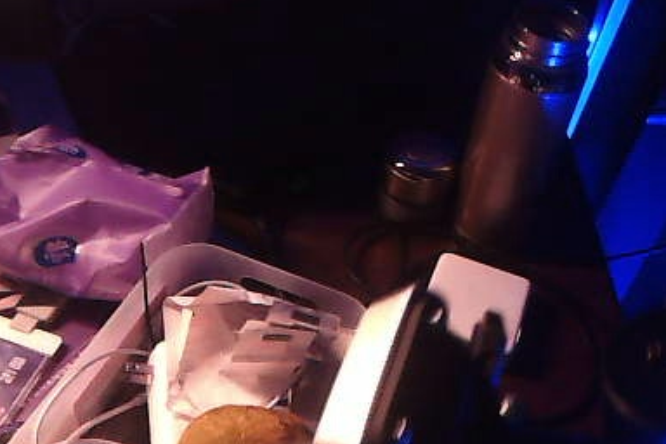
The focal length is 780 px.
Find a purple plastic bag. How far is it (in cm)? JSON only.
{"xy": [63, 217], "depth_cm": 52.9}
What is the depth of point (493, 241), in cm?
67.8
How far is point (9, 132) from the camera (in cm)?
59.5
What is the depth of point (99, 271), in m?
0.53
